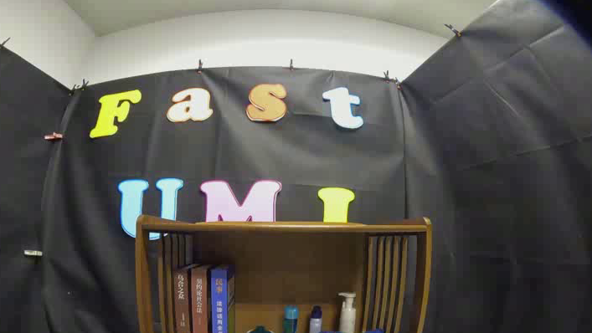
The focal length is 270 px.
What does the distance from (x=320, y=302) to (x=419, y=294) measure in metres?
0.380

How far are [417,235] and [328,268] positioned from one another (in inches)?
13.92

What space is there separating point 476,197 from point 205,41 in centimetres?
181.7

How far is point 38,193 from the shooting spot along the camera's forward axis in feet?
2.976

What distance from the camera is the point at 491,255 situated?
76.7cm

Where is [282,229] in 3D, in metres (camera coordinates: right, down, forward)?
(-0.022, 0.122, 0.451)

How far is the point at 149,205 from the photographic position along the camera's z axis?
3.500ft

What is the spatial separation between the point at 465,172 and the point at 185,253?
3.603ft

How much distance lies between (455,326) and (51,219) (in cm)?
192.1

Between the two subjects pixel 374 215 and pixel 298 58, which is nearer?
pixel 374 215

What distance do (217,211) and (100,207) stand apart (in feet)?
1.879

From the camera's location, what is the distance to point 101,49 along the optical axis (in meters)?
1.541

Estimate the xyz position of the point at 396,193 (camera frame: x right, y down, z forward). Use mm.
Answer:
(488, 129, 1268)

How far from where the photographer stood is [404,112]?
1.467 metres

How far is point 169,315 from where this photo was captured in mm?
491

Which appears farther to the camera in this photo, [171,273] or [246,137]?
[246,137]

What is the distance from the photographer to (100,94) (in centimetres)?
127.2

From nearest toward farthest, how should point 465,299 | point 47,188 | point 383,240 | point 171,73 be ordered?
point 383,240 < point 465,299 < point 47,188 < point 171,73

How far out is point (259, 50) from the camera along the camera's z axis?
159.8 centimetres

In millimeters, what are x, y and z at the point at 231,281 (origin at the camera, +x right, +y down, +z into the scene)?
(-165, 338, 635)

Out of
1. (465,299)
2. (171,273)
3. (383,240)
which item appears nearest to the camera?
(171,273)

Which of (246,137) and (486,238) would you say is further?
(246,137)

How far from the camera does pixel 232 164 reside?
1.206 metres
